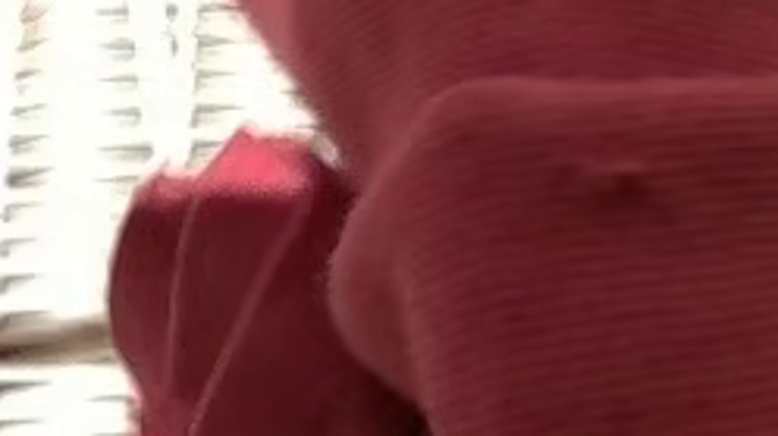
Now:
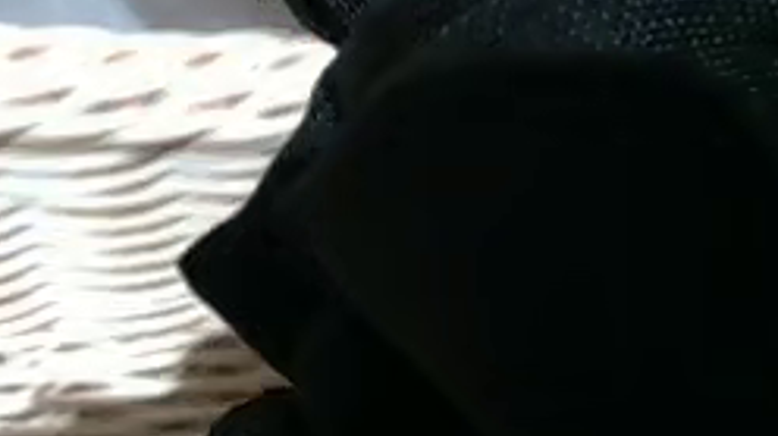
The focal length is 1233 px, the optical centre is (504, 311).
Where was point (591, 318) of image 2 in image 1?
moved
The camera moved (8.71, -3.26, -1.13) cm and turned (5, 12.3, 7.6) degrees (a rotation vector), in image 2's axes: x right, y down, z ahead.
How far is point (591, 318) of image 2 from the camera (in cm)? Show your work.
Same point in image 1: it moved, so can't triangulate
Depth: about 8.6 cm
